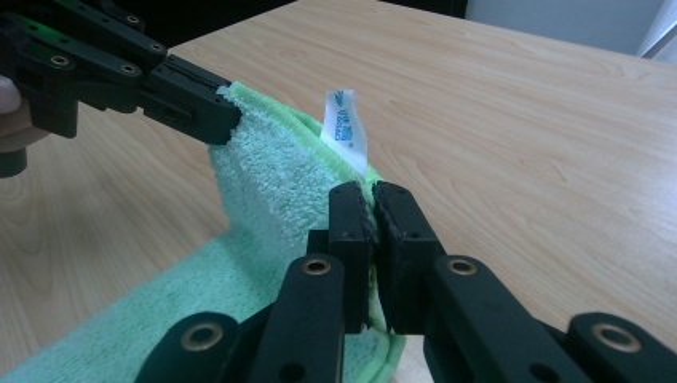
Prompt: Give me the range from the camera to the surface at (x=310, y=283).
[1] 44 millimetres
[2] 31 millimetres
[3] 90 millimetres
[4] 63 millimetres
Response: 4

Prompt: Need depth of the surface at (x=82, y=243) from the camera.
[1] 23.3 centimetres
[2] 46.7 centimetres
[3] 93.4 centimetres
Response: 1

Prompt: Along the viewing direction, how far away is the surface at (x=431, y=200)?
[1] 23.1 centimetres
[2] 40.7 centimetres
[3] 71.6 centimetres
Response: 1

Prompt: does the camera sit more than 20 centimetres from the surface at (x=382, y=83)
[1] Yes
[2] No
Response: 1

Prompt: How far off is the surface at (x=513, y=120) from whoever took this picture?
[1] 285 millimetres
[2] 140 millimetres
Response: 1

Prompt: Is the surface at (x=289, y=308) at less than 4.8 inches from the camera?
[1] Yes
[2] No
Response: 1

